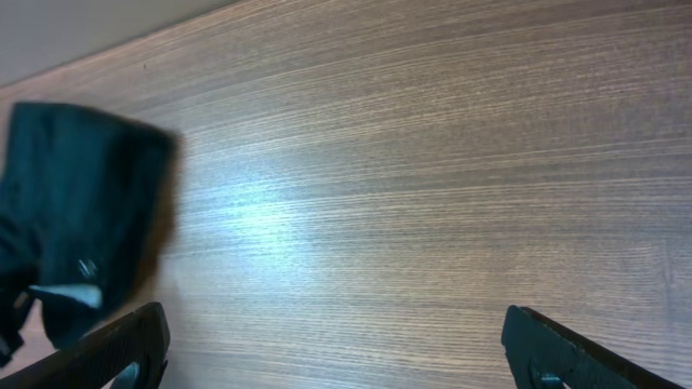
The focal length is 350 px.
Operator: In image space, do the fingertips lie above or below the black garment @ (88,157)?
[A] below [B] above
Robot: [A]
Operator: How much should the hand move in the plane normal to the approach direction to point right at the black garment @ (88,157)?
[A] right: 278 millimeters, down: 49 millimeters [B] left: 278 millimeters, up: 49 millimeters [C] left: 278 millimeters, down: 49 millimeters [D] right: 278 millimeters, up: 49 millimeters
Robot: [C]
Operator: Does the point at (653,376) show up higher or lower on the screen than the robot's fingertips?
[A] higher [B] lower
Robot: [B]
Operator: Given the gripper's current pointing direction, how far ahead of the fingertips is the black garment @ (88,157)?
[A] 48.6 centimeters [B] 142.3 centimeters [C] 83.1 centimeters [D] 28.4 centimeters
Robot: [D]
